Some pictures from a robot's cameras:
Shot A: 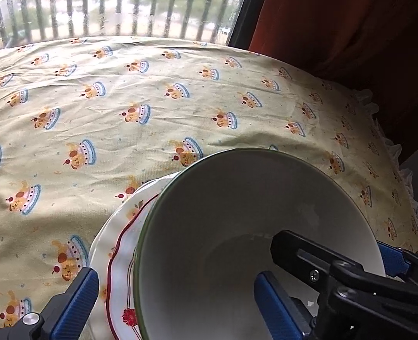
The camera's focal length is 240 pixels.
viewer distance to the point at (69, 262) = 16.8 cm.
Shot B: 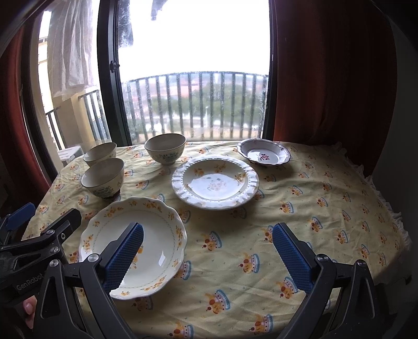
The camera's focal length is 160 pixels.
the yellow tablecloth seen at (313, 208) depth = 32.9 cm.
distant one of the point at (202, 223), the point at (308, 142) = The point at (308, 142).
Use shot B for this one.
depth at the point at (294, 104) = 52.1 cm.
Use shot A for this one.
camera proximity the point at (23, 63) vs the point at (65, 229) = The point at (65, 229).
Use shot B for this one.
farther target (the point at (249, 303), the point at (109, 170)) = The point at (109, 170).
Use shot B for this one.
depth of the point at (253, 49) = 53.1 cm.
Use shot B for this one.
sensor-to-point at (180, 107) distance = 71.1 cm.
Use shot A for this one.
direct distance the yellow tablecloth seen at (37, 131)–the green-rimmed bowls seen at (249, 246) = 26.9 cm.
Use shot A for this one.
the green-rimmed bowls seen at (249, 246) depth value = 12.9 cm.
